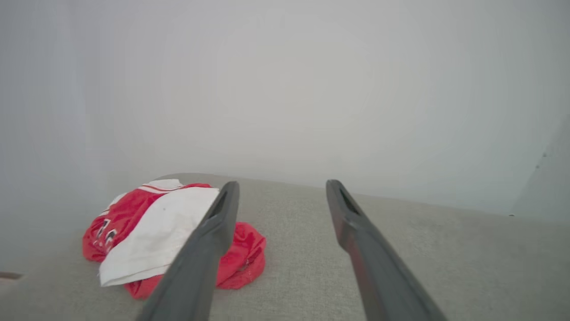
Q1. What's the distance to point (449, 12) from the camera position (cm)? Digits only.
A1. 39.6

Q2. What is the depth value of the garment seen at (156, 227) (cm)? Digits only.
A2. 23.4

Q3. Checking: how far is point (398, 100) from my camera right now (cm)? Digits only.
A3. 46.8

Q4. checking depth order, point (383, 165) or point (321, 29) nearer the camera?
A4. point (321, 29)

